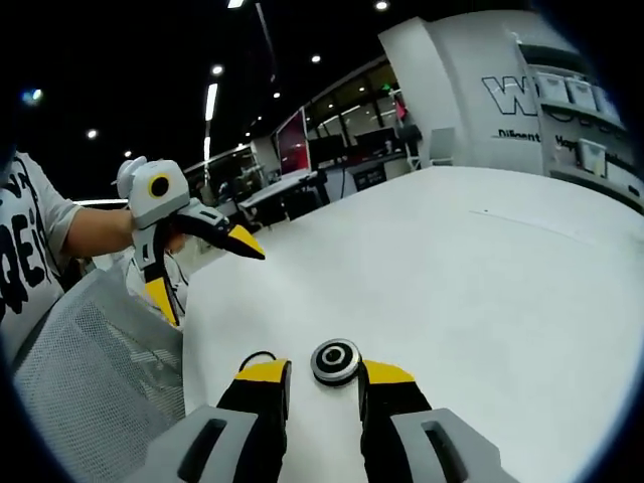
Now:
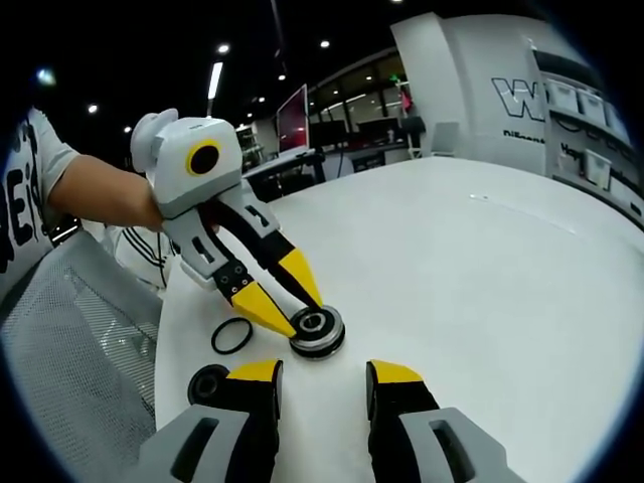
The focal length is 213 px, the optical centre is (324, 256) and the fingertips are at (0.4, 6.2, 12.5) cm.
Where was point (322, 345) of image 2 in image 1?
[341, 376]
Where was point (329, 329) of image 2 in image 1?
[348, 362]
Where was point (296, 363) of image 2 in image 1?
[317, 390]
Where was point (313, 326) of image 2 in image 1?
[334, 359]
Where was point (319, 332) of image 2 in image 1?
[339, 365]
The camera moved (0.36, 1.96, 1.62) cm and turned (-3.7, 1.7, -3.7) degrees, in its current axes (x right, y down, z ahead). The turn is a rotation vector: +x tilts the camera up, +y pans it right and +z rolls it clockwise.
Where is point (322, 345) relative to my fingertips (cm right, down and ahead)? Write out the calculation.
Same point in image 1: (341, 376)
Lens distortion: too large to triangulate
Estimated depth ≈ 13.3 cm
Right of the camera ≈ -0.1 cm
Down from the camera ≈ 5.9 cm
From the fingertips = (right, down, depth) - fingertips = (-0.1, 5.9, 13.3) - (0.4, 6.2, 12.5) = (-0.5, -0.3, 0.8) cm
Is that point where the fingertips would close? maybe
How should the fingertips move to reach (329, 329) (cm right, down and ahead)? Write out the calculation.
Same point in image 1: (348, 362)
Lens distortion: too large to triangulate
Estimated depth ≈ 14.0 cm
Right of the camera ≈ 0.4 cm
Down from the camera ≈ 5.0 cm
From the fingertips = (right, down, depth) - fingertips = (0.4, 5.0, 14.0) - (0.4, 6.2, 12.5) = (0.0, -1.2, 1.5) cm
Is that point where the fingertips would close? maybe
